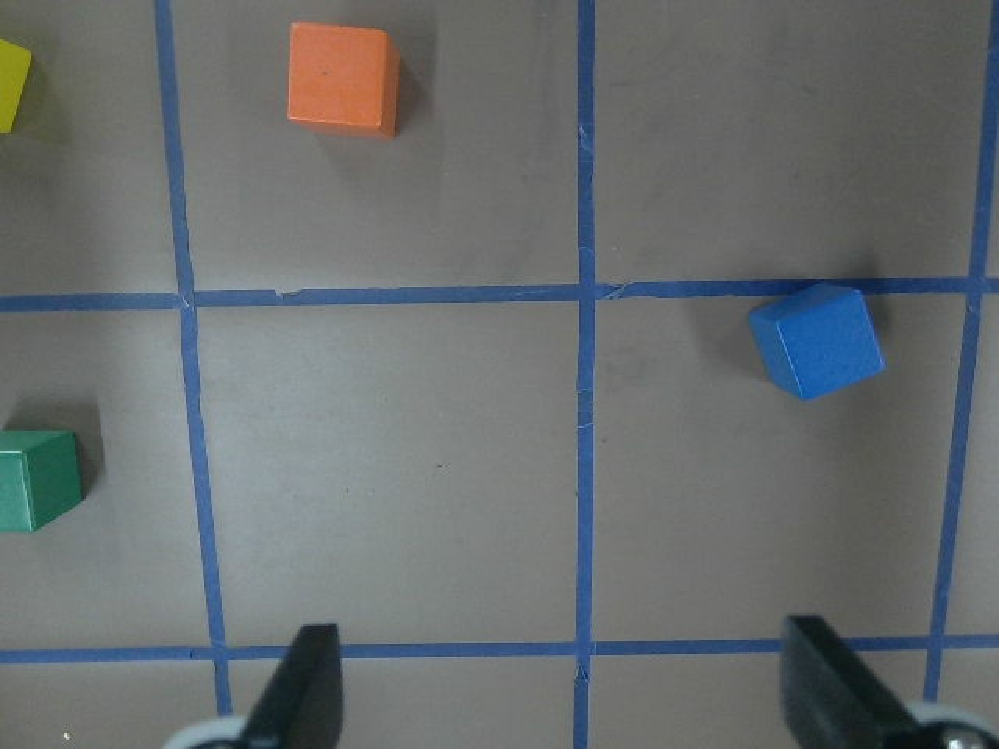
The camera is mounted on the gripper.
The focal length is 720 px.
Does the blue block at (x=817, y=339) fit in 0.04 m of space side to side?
no

